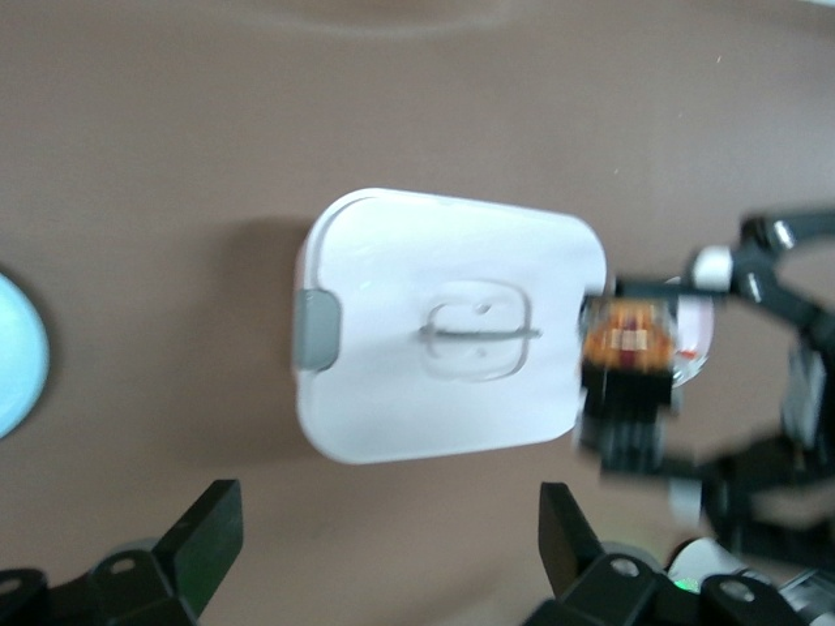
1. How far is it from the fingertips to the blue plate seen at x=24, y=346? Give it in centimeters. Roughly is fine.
approximately 43 cm
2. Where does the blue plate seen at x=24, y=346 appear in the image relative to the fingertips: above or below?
above
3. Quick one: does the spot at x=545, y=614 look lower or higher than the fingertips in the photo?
lower
